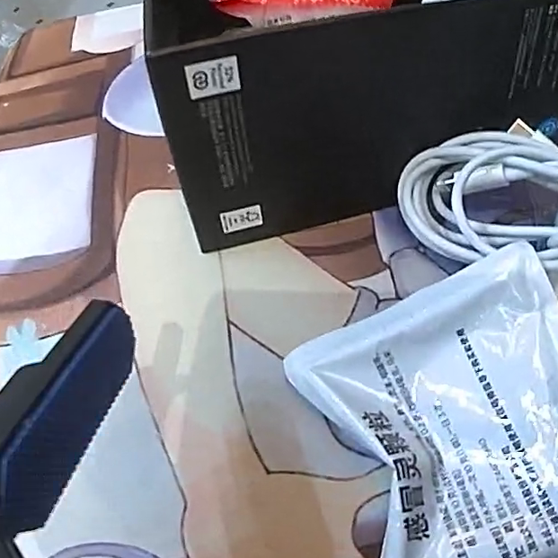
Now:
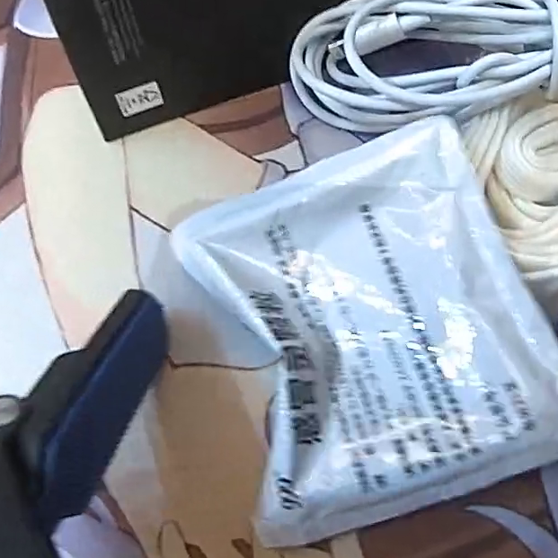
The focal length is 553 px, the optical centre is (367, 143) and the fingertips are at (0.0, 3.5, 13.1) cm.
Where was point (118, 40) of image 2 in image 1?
[229, 167]
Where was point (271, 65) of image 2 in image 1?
[366, 194]
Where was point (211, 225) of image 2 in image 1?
[324, 353]
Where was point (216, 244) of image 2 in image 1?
[328, 372]
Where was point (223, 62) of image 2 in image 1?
[322, 190]
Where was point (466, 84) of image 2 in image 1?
out of view
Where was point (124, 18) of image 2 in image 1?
[238, 148]
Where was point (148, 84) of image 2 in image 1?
[252, 206]
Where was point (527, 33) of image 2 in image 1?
out of view
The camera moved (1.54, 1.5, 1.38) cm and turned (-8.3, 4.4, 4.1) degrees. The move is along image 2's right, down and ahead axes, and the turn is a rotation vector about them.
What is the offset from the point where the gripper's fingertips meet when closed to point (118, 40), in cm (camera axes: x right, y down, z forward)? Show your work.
Same point in image 1: (229, 167)
Lens distortion: too large to triangulate
Estimated depth: about 13.2 cm
Right of the camera: about -6.5 cm
Down from the camera: about -2.7 cm
From the fingertips = (right, down, depth) - fingertips = (-6.5, -2.7, 13.2) - (0.0, 3.5, 13.1) = (-6.5, -6.2, 0.1) cm
Between the fingers? no
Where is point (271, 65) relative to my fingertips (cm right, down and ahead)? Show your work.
Same point in image 1: (366, 194)
Lens distortion: small
Corrected for the turn = (366, 194) rotated by (8.3, -4.4, -4.1) degrees = (324, 115)
Parallax in x = 324 - 271 = 53 px
Pixels from centre = 324 - 367 = -43 px
Depth = (focal length * move right - pixels from centre * move ahead) / parallax = (553 * 1.54 - (-43) * 1.38) / 53 = (851.62 - (-59.34)) / 53 = 910.96 / 53 = 17.2 cm
Right of the camera = (x - centre x) * depth / focal length = (271 - 367) * 17.2 / 553 = -3.0 cm
Down from the camera = (y - centre y) * depth / focal length = (65 - 143) * 17.2 / 553 = -2.4 cm
From the fingertips = (right, down, depth) - fingertips = (-3.0, -2.4, 17.2) - (0.0, 3.5, 13.1) = (-3.0, -5.9, 4.1) cm
Between the fingers? no
